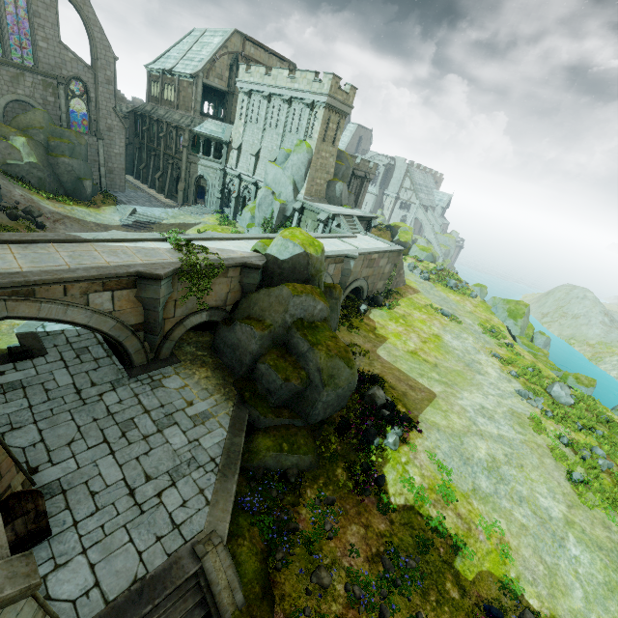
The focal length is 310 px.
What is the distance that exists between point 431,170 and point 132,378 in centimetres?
8215

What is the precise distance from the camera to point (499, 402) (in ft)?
64.0

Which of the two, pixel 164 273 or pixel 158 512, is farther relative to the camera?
pixel 164 273

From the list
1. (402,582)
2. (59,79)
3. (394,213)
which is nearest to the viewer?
(402,582)

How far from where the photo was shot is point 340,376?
13953 mm

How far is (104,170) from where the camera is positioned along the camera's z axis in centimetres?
3650

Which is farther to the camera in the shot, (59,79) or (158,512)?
(59,79)

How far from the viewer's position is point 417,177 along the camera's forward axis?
69812mm

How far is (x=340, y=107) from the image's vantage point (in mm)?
29672

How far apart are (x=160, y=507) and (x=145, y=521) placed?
1.71 ft

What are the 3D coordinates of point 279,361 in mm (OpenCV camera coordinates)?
(-1352, 2415, 14180)

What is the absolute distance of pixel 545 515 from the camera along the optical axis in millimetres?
13508

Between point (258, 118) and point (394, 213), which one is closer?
point (258, 118)

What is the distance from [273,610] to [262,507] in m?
2.95

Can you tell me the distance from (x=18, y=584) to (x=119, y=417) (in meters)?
7.91

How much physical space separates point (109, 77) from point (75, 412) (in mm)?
38900

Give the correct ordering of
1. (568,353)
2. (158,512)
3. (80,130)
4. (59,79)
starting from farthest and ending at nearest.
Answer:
1. (568,353)
2. (80,130)
3. (59,79)
4. (158,512)

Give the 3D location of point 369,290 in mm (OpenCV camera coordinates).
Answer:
(5618, -1753, 28766)

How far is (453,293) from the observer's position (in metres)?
37.3

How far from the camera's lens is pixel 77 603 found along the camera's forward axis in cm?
737

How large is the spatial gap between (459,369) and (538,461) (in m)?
7.10

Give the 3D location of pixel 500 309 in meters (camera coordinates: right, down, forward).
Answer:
(21.52, 0.05, 34.69)

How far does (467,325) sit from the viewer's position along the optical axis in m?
29.7
